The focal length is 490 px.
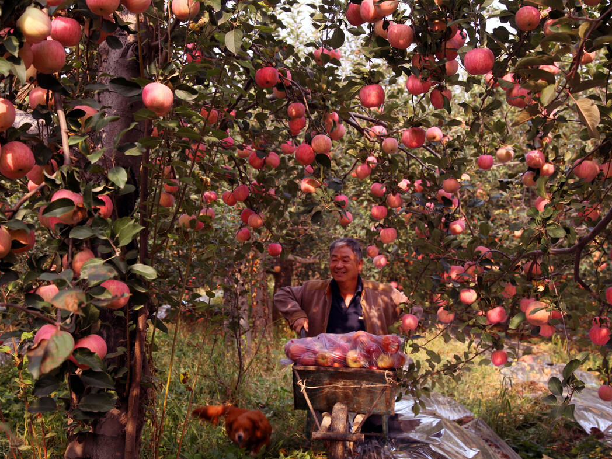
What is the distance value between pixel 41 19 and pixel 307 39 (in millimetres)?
5463

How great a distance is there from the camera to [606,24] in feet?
4.80

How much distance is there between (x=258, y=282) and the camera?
5.73 meters

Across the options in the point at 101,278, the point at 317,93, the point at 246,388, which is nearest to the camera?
the point at 101,278

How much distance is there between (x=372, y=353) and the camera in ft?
7.72

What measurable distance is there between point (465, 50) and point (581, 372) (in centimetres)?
516

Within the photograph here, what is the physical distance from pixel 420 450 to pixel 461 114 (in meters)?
3.67

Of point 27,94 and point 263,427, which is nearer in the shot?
point 27,94

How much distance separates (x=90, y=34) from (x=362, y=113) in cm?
189

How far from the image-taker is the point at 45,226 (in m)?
1.05

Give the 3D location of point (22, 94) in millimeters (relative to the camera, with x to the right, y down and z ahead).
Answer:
(-753, -359, 1315)

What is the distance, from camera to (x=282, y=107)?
2241 millimetres

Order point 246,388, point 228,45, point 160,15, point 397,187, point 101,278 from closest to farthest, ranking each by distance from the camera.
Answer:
point 101,278, point 228,45, point 160,15, point 397,187, point 246,388

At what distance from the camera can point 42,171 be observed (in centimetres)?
108

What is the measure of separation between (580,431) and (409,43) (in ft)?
12.5

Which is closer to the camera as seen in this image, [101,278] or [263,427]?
[101,278]

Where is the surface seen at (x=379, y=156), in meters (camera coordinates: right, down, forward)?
(0.35, -0.35, 2.39)

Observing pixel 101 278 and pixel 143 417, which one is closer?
pixel 101 278

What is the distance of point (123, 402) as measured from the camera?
1550mm

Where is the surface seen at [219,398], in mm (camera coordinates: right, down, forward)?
(-670, 1316, 3847)

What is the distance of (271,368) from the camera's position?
509cm

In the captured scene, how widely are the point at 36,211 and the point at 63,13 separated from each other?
0.49m

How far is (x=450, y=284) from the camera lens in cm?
225
